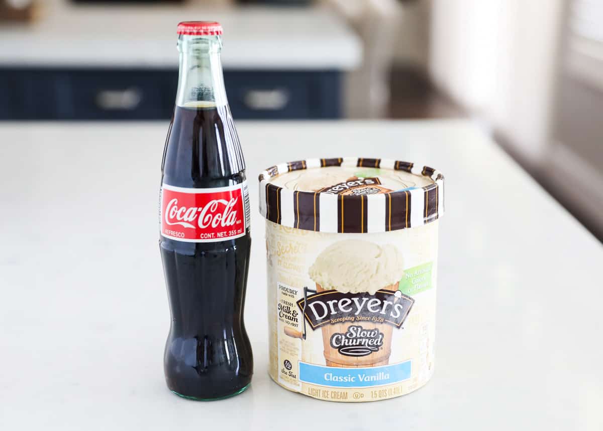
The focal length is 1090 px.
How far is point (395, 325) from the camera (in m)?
0.733
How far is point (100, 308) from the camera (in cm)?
90.5
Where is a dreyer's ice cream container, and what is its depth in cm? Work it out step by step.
Pixel: (352, 275)
Opposite edges: (349, 157), (353, 400)
Span in the image = √((353 - 349)² + (400 - 157)²) = 243 px
Real span ≈ 16.2 cm
Depth = focal length · real span / span in the image = 1090 · 16.2 / 243 = 72.7 cm
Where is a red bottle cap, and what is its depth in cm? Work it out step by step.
Pixel: (199, 27)
Opposite edges: (178, 27), (221, 28)
Span in the image = √((221 - 178)² + (28 - 27)²) = 43 px
Real span ≈ 2.8 cm
Depth = focal length · real span / span in the image = 1090 · 2.8 / 43 = 71.0 cm
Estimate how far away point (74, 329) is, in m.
0.865
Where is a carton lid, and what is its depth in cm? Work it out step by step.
Pixel: (352, 195)
Opposite edges: (261, 193), (442, 195)
Span in the image = √((442 - 261)² + (195 - 193)²) = 181 px
Real span ≈ 11.9 cm
Depth = focal length · real span / span in the image = 1090 · 11.9 / 181 = 71.7 cm
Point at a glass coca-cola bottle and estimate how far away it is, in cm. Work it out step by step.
Pixel: (204, 230)
Opposite edges: (198, 21), (210, 399)
Span in the image = √((210 - 198)² + (399 - 21)²) = 378 px
Real span ≈ 25.3 cm
Depth = focal length · real span / span in the image = 1090 · 25.3 / 378 = 73.0 cm
